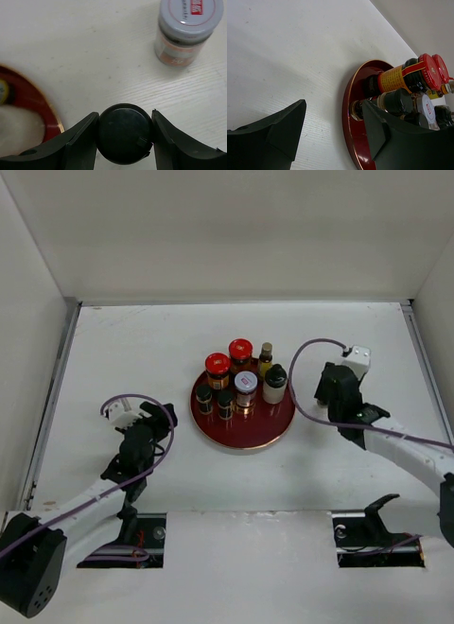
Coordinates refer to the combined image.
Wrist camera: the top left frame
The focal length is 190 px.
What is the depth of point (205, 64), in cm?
26.8
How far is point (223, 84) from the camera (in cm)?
26.0
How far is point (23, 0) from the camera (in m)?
0.312
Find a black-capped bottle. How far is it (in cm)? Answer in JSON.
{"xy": [123, 135], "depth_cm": 12.6}
